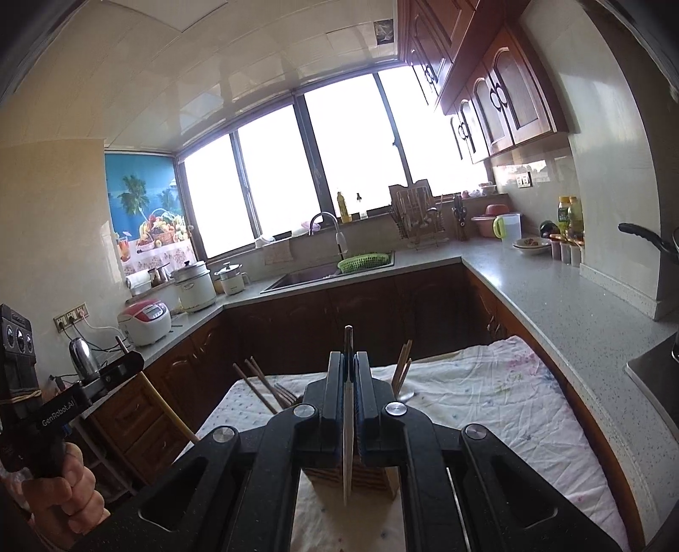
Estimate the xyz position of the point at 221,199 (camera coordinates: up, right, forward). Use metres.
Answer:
(0.781, -1.049, 1.961)

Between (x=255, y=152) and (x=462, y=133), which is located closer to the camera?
(x=462, y=133)

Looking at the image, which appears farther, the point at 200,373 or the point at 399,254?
the point at 399,254

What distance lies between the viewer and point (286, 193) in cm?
186.1

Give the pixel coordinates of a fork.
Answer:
[287,395]

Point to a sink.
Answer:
[306,276]

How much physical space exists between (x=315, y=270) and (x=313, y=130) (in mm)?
1057

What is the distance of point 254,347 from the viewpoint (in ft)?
5.006

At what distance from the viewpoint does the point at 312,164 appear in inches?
68.37

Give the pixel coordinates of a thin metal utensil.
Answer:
(348, 425)

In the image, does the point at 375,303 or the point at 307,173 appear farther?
the point at 307,173

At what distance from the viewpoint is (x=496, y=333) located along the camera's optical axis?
0.746 m

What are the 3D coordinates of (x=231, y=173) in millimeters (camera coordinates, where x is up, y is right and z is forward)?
(983, -939, 1878)

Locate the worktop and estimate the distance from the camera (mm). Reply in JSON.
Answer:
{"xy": [552, 293], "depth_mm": 529}

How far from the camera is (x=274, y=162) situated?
1802 mm

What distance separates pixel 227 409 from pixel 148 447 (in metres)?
0.723

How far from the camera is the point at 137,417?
749mm

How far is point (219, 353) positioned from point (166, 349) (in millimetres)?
383

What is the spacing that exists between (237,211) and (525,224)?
210.9 centimetres

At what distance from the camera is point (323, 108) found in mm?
1603

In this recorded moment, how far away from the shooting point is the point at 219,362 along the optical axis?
134.2 centimetres

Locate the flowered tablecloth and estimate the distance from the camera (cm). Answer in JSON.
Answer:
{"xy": [488, 395], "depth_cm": 38.5}
